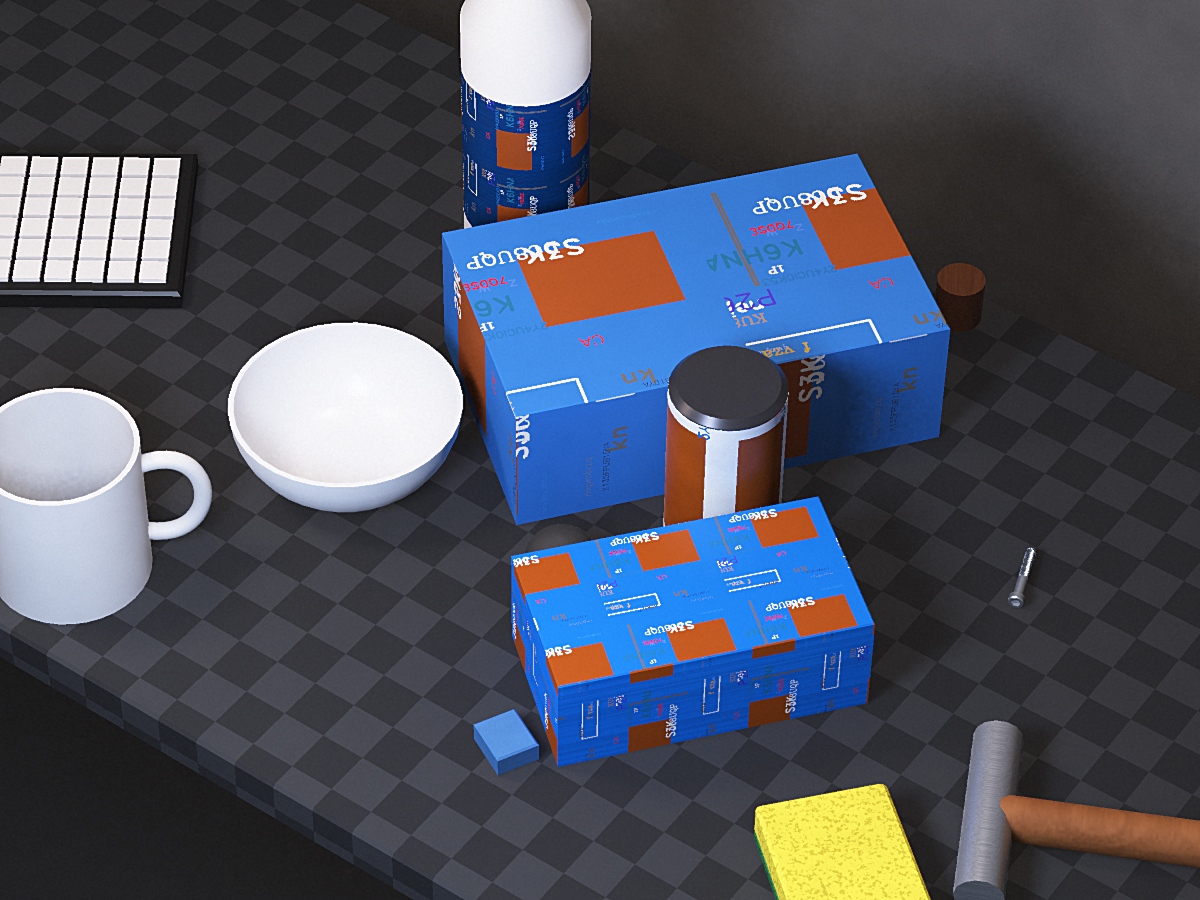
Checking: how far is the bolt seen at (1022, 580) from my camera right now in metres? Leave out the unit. 2.12
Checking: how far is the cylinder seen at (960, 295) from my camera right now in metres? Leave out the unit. 2.26
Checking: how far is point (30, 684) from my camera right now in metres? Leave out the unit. 2.96
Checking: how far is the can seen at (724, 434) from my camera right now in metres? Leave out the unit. 2.05
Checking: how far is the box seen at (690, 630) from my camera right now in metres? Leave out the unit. 2.02
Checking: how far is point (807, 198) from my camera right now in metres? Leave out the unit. 2.23
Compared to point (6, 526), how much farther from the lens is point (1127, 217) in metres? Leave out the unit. 0.44
